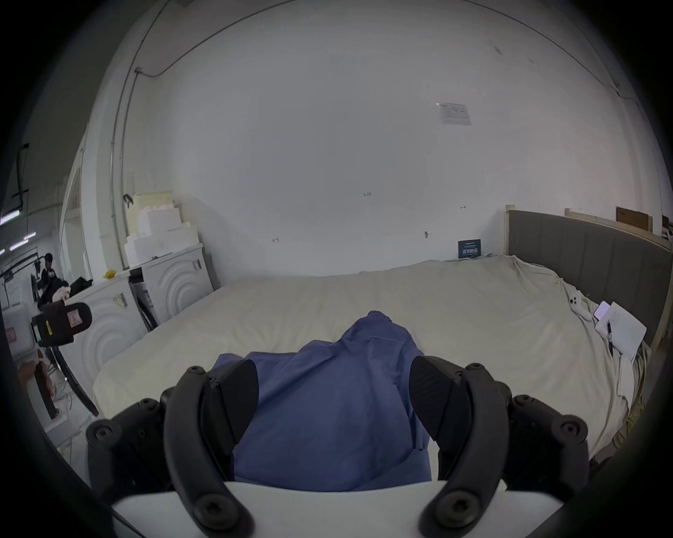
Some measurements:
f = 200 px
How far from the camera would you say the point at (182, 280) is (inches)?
42.2 inches
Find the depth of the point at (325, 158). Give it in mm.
1111 millimeters
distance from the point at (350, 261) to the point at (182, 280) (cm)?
114.6 centimeters
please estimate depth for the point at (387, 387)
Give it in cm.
36.4 centimeters
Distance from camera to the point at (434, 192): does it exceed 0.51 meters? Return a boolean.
True
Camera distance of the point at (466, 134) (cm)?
91.9 centimeters
